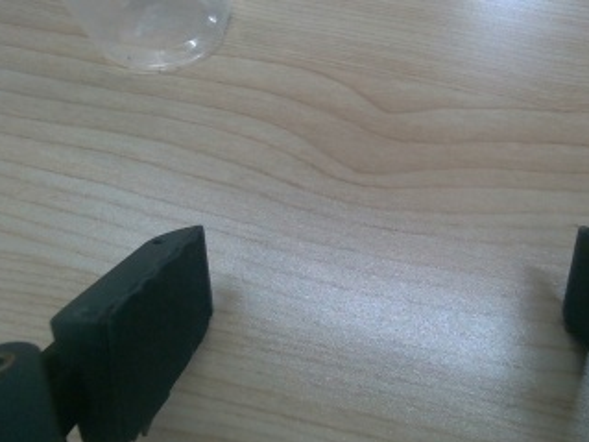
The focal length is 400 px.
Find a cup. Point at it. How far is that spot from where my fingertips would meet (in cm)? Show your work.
Where the fingertips would meet: at (383, 245), depth ≈ 11.2 cm
Cup: at (152, 34), depth ≈ 14.4 cm
Forward = object depth − fingertip depth = 14.4 − 11.2 = 3.2 cm
Right of the fingertips ≈ -8.1 cm
Down from the fingertips ≈ -7.4 cm
Straight-line distance = √(forward² + right² + down²) = √(3.2² + (-8.1)² + (-7.4)²) = 11.4 cm
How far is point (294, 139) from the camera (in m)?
0.125
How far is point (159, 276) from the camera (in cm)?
6.8
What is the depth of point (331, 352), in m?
0.096
